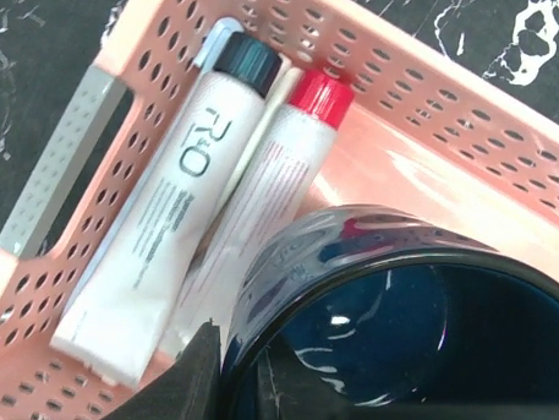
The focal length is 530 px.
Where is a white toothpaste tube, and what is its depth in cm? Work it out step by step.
Location: (116, 316)
Endpoints: (91, 368), (255, 39)
Size in the image = sqrt((255 - 91)^2 + (368 - 39)^2) = 368 px
Actual size ≈ 17.4 cm
Distance = focal length * actual size / size in the image = 530 * 17.4 / 368 = 25.1 cm
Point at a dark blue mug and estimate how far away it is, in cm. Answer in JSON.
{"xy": [418, 320], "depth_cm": 18.7}
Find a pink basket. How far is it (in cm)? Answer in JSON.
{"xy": [448, 153], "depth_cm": 26.1}
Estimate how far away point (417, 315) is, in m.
0.187
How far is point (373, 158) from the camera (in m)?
0.269
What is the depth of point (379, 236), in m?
0.123
